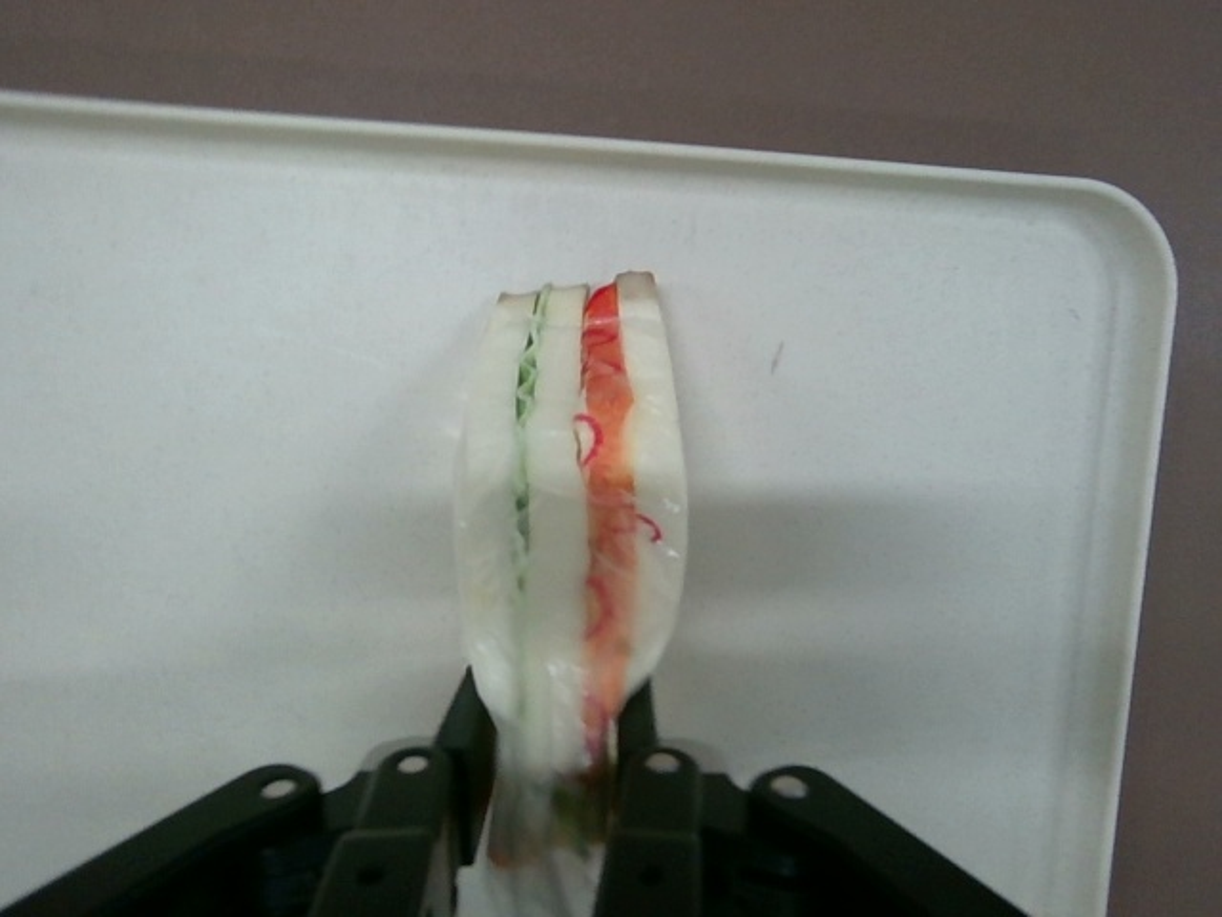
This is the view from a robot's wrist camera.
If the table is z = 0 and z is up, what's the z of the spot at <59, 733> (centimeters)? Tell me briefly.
Its height is 0.0 cm.
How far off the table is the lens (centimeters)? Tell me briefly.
It's 22.3 cm up.
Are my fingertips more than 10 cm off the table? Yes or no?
No.
